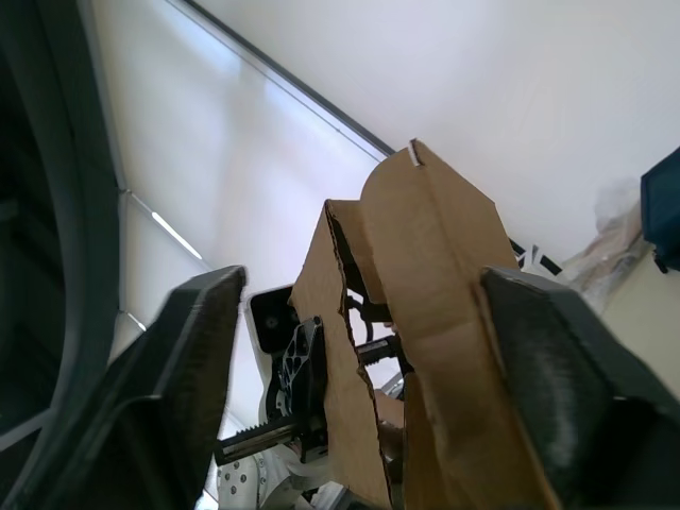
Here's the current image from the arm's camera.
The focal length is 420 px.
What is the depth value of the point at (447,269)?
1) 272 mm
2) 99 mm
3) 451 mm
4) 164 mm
2)
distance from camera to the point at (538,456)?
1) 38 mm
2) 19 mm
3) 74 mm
3)
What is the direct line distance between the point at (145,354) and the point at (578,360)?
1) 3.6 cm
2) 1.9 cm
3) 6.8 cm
3)
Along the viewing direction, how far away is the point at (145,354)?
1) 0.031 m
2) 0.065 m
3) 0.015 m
2)
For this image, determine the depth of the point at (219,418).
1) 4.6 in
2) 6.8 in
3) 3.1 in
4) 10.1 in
3)
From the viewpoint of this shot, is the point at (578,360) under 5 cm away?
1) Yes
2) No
2)
